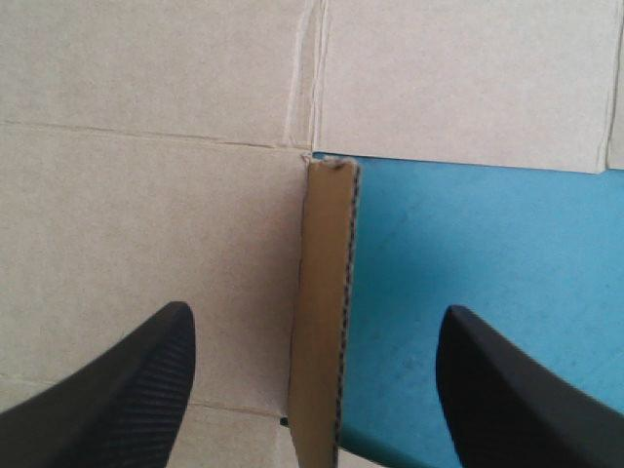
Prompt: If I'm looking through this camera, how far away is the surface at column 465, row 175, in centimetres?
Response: 17.6 cm.

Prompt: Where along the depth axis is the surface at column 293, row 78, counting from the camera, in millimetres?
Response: 179 mm.

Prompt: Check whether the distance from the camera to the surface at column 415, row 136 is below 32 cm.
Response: Yes.

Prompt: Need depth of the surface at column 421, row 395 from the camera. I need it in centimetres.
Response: 18.2 cm.

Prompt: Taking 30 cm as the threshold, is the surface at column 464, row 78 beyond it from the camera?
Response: No.

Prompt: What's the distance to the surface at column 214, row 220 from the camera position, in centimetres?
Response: 18.5 cm.

